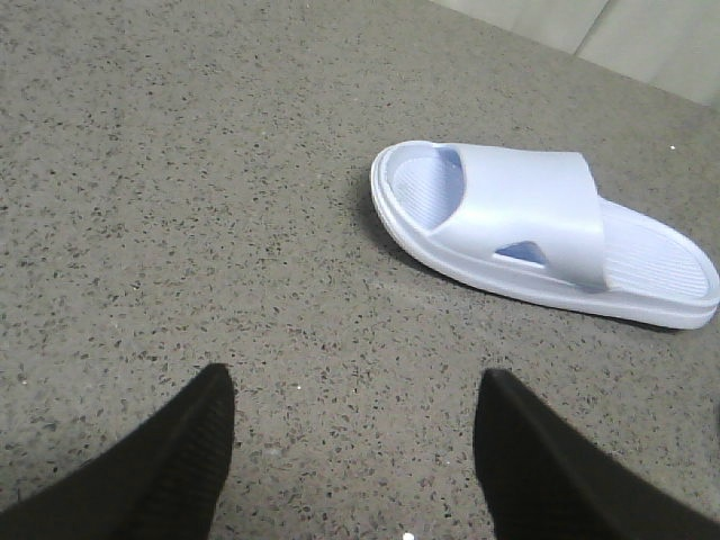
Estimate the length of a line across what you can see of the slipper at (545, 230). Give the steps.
True size ≈ 9.1 cm
Opposite edges: (533, 302), (559, 152)
Size in the image = √((559 - 533)² + (302 - 152)²) = 152 px
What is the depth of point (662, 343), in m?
0.346
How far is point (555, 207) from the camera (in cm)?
30.3
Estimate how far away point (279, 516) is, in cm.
21.2
